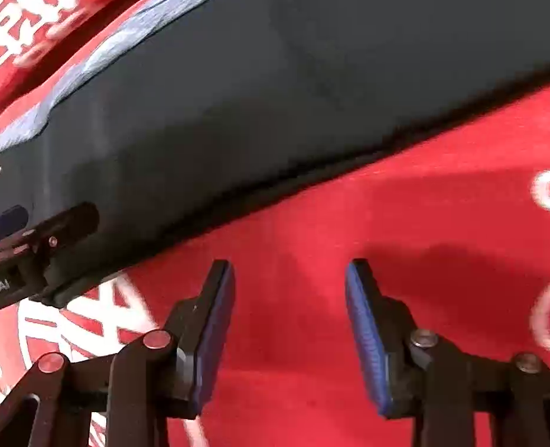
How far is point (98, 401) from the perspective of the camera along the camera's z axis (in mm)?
73

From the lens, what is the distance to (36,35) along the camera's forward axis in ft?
0.956

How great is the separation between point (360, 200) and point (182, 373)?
0.113 m

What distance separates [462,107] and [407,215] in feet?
0.179

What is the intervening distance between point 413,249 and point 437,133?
5.2cm

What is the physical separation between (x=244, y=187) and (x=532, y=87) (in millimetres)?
151

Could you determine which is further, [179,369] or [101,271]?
[101,271]

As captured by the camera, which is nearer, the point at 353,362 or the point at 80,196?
the point at 353,362

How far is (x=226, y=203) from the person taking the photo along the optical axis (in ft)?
0.635

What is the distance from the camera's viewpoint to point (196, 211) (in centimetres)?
20.0

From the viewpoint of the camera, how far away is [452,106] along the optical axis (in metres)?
0.141

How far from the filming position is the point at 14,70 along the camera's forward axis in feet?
1.113

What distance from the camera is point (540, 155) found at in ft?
0.410

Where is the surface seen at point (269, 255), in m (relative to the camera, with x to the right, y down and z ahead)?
(-0.003, 0.016, 0.183)

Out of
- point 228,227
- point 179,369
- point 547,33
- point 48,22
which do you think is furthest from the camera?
point 48,22

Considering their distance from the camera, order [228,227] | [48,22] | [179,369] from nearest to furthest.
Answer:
[179,369]
[228,227]
[48,22]

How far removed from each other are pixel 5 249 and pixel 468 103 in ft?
0.730

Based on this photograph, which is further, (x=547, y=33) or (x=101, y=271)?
(x=101, y=271)

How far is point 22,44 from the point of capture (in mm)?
301

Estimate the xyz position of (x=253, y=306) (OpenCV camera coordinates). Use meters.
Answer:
(-0.011, 0.043, 0.186)

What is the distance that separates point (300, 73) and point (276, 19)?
3.8cm

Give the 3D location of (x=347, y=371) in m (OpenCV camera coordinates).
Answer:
(0.034, 0.072, 0.164)

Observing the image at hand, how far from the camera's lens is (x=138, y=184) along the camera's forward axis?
8.70 inches
